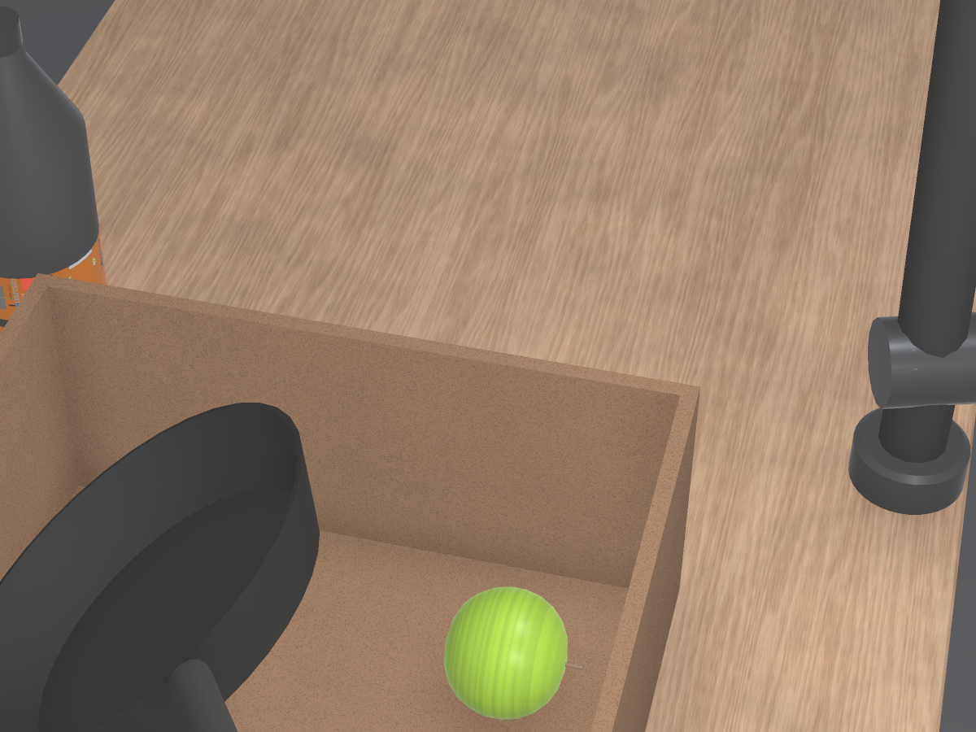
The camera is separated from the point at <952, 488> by one hundred forty-one centimetres.
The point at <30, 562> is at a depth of one hundred twenty-five centimetres.
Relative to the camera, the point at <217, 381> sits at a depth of one hundred thirty-three centimetres.
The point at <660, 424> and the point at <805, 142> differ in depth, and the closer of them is the point at <660, 424>.
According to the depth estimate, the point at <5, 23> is one hundred twenty-seven centimetres from the camera.
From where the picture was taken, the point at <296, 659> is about one hundred thirty-two centimetres away.
